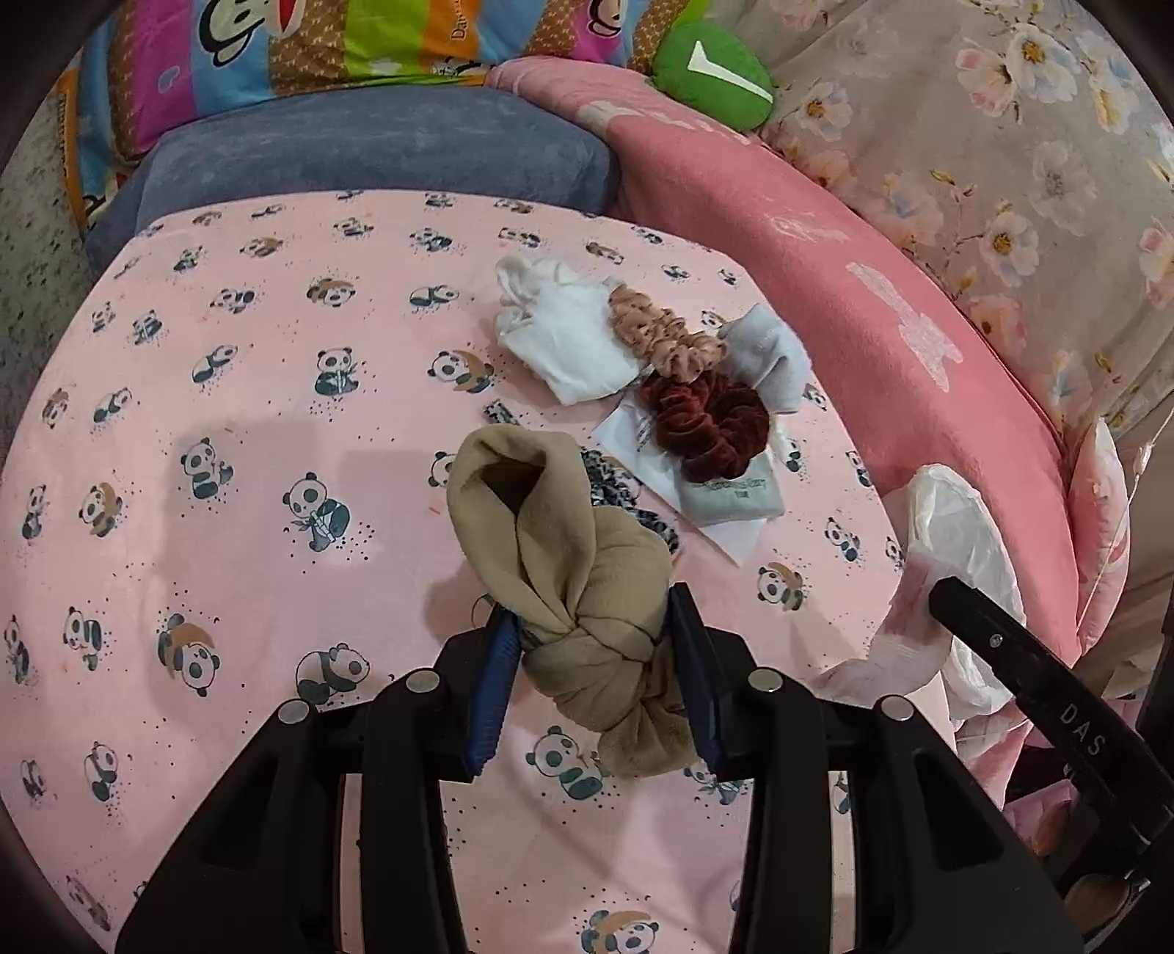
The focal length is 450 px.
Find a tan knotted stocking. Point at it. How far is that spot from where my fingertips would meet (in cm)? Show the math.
Where the fingertips would meet: pixel (596, 598), depth ~ 13.1 cm
Tan knotted stocking: pixel (557, 557), depth ~ 10.6 cm
Forward = object depth - fingertip depth = 10.6 - 13.1 = -2.5 cm
Right of the fingertips ~ -0.9 cm
Down from the fingertips ~ -1.7 cm
Total distance = sqrt(forward**2 + right**2 + down**2) = sqrt((-2.5)**2 + (-0.9)**2 + (-1.7)**2) = 3.2 cm
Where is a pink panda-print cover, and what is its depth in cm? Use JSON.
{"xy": [257, 439], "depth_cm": 17.3}
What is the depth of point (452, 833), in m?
0.125
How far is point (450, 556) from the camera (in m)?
0.183
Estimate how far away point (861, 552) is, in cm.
27.5
